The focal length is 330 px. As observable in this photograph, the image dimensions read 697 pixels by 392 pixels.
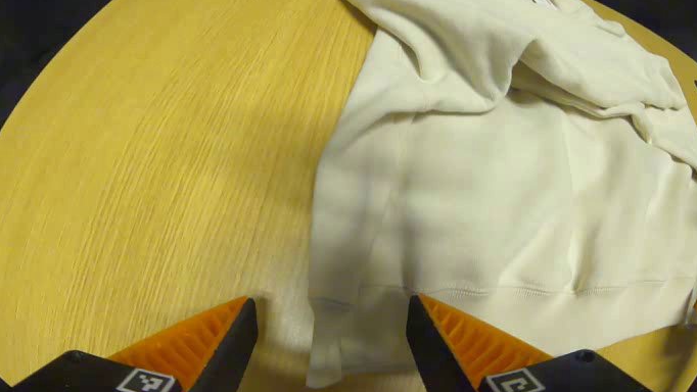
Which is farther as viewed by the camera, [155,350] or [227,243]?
[227,243]

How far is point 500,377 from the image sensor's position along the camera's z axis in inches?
2.78

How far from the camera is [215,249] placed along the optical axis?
17.8 centimetres

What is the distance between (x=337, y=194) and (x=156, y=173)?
125mm

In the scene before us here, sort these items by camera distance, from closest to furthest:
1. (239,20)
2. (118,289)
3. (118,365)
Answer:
1. (118,365)
2. (118,289)
3. (239,20)

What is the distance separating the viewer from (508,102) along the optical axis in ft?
0.743

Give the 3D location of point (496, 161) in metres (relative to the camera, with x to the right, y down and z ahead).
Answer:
(0.100, -0.025, 0.203)

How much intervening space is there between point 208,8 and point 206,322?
0.332m

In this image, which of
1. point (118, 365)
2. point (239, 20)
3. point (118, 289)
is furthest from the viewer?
point (239, 20)

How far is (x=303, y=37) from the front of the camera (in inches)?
9.79

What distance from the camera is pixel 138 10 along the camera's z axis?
0.272m

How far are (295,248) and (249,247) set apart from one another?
1.06 inches

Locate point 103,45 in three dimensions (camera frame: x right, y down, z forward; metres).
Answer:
(-0.270, -0.182, 0.247)

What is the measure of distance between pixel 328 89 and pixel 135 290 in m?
0.205

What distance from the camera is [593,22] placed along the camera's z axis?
291 millimetres

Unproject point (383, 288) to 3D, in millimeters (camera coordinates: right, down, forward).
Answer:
(20, 58, 174)

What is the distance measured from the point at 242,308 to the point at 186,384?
0.197 ft

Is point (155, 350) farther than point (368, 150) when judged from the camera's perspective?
No

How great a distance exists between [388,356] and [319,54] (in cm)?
24.8

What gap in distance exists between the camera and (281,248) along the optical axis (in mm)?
181

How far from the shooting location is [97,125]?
0.207 m

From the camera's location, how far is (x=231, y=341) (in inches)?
4.17

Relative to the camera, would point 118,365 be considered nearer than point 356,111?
Yes
